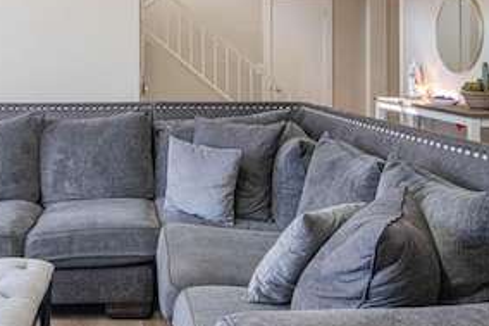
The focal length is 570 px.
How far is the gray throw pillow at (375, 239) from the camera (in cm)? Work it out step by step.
Edge pixels: (296, 283), (441, 283)
Physical size ≈ 33.6 cm
Size in the image = 441 - 296 = 145 px
Distance = focal length · physical size / size in the image = 570 · 33.6 / 145 = 132.1 cm
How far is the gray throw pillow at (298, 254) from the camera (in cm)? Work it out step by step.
Edge pixels: (246, 300), (364, 203)
Physical size ≈ 43.7 cm
Size in the image = √((364 - 246)² + (300 - 203)²) = 153 px
Distance = focal length · physical size / size in the image = 570 · 43.7 / 153 = 162.8 cm
